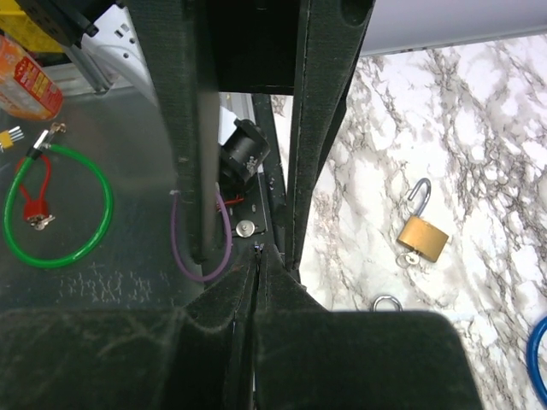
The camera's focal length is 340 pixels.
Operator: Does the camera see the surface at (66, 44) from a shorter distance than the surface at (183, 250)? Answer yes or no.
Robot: yes
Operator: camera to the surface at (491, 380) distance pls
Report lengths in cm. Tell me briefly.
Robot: The surface at (491, 380) lies at roughly 47.0 centimetres from the camera.
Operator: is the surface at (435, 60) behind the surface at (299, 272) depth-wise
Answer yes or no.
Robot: yes
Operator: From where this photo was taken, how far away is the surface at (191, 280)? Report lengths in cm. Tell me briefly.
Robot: The z-distance from the camera to the surface at (191, 280) is 53.5 centimetres.
